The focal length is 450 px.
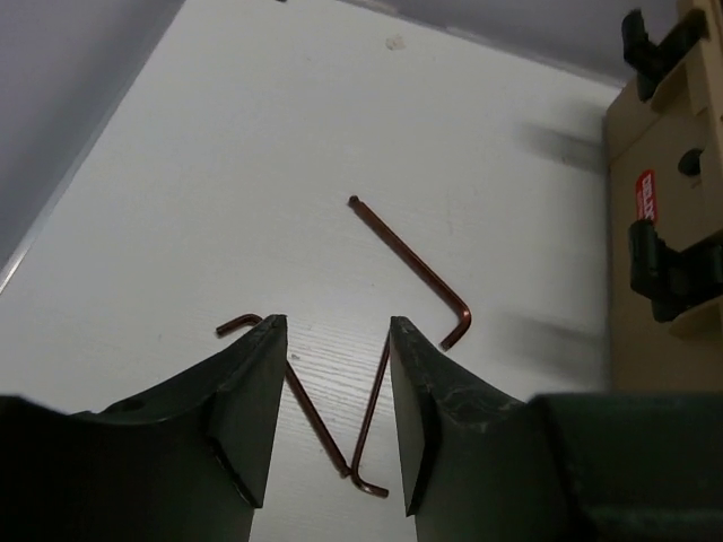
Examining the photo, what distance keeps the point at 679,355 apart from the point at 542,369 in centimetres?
11.1

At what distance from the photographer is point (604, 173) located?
1.791 feet

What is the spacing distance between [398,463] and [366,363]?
0.284 ft

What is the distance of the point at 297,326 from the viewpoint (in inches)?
15.61

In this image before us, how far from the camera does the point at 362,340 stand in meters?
0.40

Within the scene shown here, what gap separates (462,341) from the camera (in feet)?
1.37

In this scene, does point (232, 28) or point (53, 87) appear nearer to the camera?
point (53, 87)

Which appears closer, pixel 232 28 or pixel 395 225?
pixel 395 225

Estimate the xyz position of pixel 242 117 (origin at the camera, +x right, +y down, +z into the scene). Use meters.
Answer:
(-0.121, -0.173, 0.485)

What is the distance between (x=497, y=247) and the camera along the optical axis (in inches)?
18.52

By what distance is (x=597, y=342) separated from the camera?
1.453 feet

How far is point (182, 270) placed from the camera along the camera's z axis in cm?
40.0

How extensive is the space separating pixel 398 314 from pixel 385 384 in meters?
0.07

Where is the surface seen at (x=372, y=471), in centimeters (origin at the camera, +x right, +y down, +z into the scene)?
(1.5, 15.8, 35.6)

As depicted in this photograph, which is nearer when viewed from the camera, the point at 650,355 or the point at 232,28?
the point at 650,355

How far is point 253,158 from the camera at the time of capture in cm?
46.4

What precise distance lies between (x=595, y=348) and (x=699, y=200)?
0.529 feet
